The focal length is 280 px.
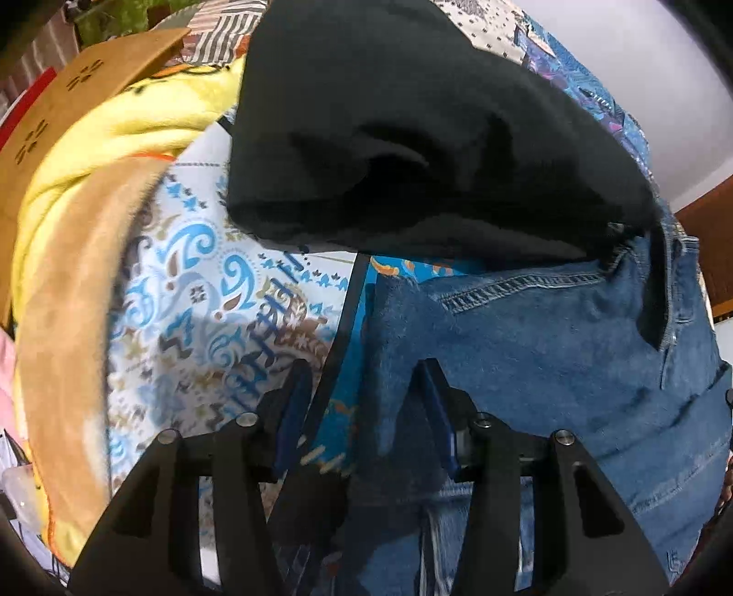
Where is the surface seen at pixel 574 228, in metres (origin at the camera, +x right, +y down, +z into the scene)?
(0.112, -0.038, 0.121)

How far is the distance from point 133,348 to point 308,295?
86 millimetres

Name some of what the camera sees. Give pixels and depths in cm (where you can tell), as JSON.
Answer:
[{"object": "patterned bedspread", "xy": [201, 284], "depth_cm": 10.7}, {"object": "black garment", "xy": [403, 137], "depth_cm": 8.1}, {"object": "brown cardboard box", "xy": [87, 87]}]

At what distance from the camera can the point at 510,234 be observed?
0.427ft

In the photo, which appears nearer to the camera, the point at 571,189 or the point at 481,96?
the point at 481,96

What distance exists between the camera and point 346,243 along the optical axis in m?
0.14

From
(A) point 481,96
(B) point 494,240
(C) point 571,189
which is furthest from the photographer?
(B) point 494,240

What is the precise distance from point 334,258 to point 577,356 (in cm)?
15.5

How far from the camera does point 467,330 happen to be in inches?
5.44

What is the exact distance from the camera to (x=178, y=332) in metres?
0.10

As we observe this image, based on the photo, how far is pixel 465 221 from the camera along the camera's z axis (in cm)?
12.3

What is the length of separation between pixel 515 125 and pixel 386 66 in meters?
0.05

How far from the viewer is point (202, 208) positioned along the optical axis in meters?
0.10

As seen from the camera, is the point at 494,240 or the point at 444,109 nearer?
the point at 444,109

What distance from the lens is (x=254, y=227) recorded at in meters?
0.12

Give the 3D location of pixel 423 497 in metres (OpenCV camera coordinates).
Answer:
(0.022, 0.081, 0.093)

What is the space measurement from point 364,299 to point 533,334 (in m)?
0.10

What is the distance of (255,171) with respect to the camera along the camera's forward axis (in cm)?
9.7
